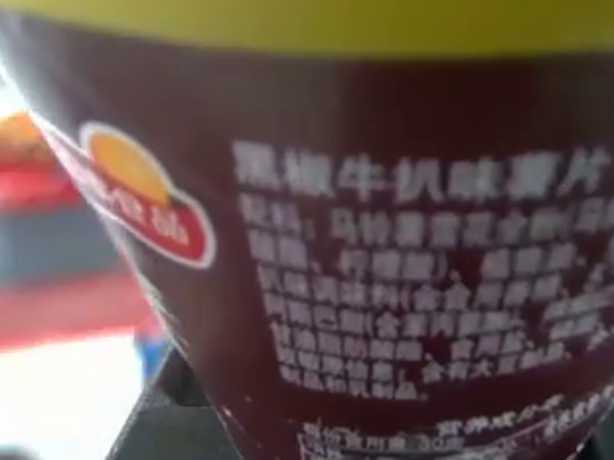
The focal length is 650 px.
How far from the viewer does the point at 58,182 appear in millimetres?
396

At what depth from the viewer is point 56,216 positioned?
0.40 m

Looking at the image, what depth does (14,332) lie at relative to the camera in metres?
0.38

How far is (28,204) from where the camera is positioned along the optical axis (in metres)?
0.40
